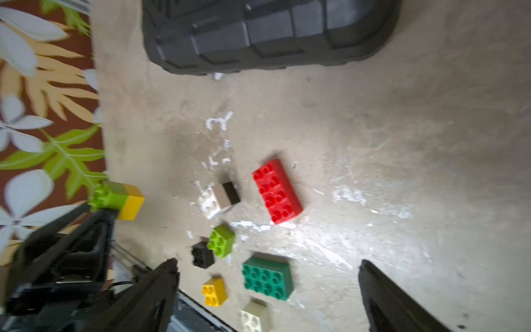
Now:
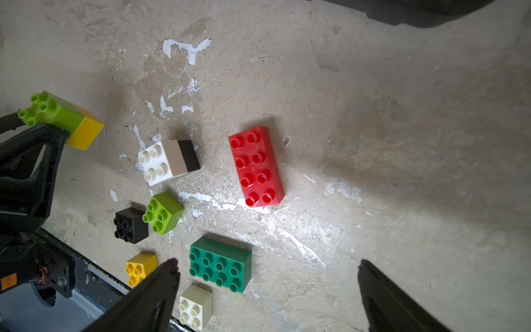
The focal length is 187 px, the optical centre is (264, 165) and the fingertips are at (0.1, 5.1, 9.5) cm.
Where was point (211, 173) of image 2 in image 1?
[248, 203]
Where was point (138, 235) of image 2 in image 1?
[207, 261]
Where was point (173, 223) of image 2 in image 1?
[228, 248]
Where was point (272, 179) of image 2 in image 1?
[287, 198]
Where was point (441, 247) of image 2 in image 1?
[455, 231]
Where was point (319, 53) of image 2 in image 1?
[301, 97]
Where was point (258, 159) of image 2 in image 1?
[273, 185]
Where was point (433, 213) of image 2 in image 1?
[433, 200]
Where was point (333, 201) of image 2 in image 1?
[342, 206]
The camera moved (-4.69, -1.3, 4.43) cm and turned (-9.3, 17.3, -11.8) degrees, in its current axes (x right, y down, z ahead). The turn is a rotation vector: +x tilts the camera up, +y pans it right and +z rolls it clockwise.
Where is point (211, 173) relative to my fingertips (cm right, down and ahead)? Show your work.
Match in image 1: (248, 203)
Lens distortion: small
With the camera's turn undone = (248, 203) rotated by (9.3, -17.3, 11.8) degrees = (184, 164)
Disparity in x = 184 - 211 = -27 px
Pixels from centre = 184 - 264 = -80 px
Depth = (focal length × move right - pixels from centre × move ahead) / disparity = (187 × (-4.69) - (-80) × 4.43) / (-27) = (-877.03 - (-354.4)) / (-27) = -522.63 / (-27) = 19.4 cm
Right of the camera = (x - centre x) × depth / focal length = (211 - 264) × 19.4 / 187 = -5.5 cm
Down from the camera = (y - centre y) × depth / focal length = (173 - 165) × 19.4 / 187 = 0.8 cm
Offset = (right, down, depth) - fingertips = (-5.5, 0.8, 19.4) - (0.1, 5.1, 9.5) = (-5.6, -4.3, 9.9) cm
Between the fingers? no
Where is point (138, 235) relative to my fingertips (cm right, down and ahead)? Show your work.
Match in image 1: (207, 261)
Lens distortion: small, but non-square pixels can throw off triangulation
Depth by eye ≈ 23.4 cm
Right of the camera ≈ -15.8 cm
Down from the camera ≈ 8.2 cm
Offset = (right, down, depth) - fingertips = (-15.8, 8.2, 23.4) - (0.1, 5.1, 9.5) = (-15.9, 3.1, 13.9) cm
Between the fingers? no
